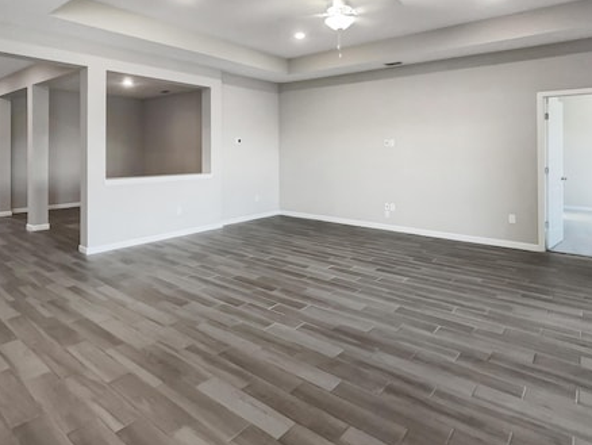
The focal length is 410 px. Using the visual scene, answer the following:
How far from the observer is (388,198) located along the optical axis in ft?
23.2

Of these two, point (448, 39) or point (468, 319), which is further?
point (448, 39)

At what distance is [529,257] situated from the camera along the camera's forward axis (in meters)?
5.34

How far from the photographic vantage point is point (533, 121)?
222 inches

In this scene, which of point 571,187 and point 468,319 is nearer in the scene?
point 468,319

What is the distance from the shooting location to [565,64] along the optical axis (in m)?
5.37

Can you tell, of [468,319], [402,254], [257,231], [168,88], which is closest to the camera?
[468,319]

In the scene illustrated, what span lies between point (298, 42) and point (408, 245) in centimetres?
343

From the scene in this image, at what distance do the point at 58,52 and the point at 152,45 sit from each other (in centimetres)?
112

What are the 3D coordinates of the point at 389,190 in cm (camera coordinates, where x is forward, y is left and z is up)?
(702, -157, 55)

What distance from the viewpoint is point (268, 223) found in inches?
299

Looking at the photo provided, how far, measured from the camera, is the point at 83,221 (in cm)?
535

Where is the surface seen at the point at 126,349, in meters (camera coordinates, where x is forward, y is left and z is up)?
(2.65, 1.13, -0.84)

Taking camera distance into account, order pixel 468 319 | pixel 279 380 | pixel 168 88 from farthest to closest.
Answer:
1. pixel 168 88
2. pixel 468 319
3. pixel 279 380

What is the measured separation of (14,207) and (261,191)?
18.5 feet

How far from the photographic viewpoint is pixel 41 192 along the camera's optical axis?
22.6 feet

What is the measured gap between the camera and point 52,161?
369 inches

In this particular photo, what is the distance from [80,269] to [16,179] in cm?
589

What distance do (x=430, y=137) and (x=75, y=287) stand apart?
5371mm

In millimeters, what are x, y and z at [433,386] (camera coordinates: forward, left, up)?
(2333, -762, -916)

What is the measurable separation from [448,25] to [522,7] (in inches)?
33.9

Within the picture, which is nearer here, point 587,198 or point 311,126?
point 311,126

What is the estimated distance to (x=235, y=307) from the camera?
3435 millimetres
